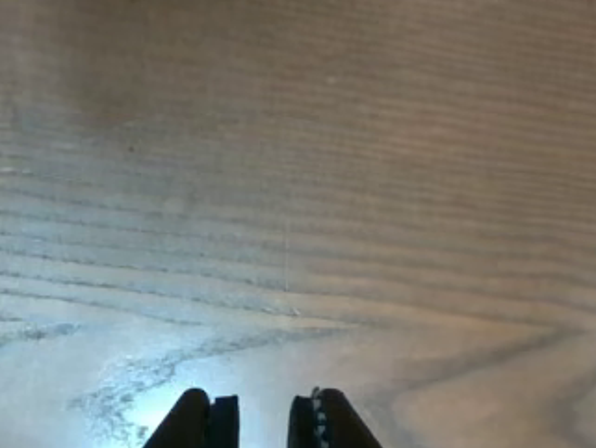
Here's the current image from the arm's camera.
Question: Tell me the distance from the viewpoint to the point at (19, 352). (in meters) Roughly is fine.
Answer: 0.21 m

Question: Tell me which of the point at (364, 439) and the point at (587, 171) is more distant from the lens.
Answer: the point at (587, 171)

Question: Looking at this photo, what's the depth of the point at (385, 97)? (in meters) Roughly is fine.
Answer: 0.23 m

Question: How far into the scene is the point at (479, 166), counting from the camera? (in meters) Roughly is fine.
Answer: 0.25 m

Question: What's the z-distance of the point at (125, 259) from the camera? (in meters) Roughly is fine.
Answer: 0.22 m

